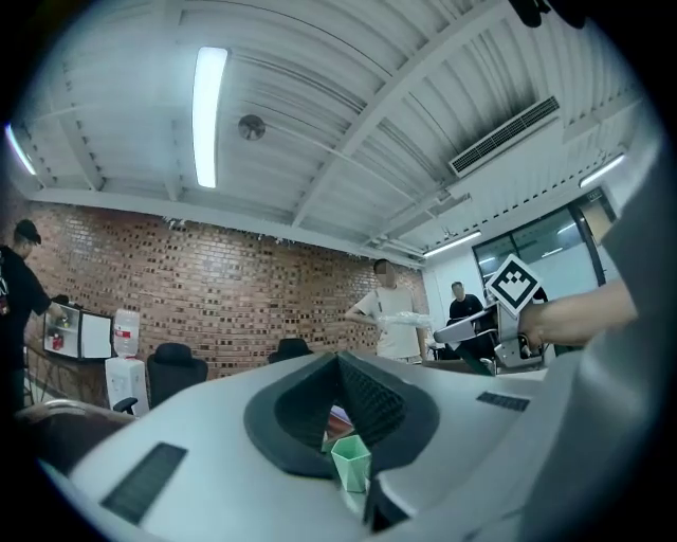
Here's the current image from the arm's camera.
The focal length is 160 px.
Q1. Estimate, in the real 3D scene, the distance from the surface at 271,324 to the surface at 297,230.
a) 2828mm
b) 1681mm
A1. b) 1681mm

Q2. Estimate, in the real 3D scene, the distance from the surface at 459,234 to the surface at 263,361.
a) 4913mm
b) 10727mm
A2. a) 4913mm

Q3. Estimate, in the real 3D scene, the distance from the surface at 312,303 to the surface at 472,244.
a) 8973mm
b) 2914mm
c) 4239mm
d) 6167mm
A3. c) 4239mm

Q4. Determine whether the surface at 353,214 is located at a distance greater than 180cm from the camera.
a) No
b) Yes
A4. b) Yes

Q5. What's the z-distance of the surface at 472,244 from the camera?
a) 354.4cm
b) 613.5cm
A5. a) 354.4cm

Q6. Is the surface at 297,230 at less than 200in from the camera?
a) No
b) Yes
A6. b) Yes

